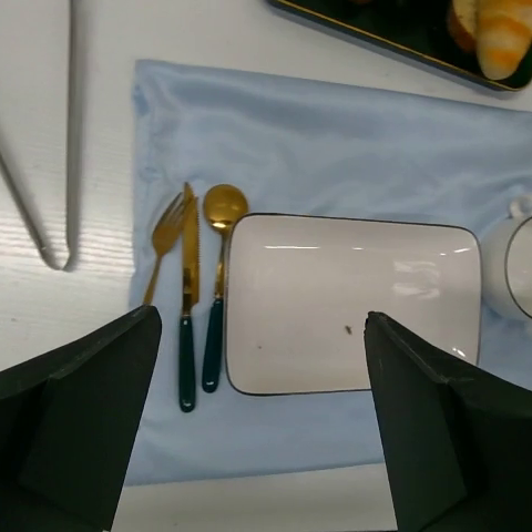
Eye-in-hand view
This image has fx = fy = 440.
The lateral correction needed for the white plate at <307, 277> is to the right.
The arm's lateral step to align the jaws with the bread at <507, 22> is 22.0cm to the right.
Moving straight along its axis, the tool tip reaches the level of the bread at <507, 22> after 35.8cm.
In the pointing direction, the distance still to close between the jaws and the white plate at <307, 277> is 16.2cm.
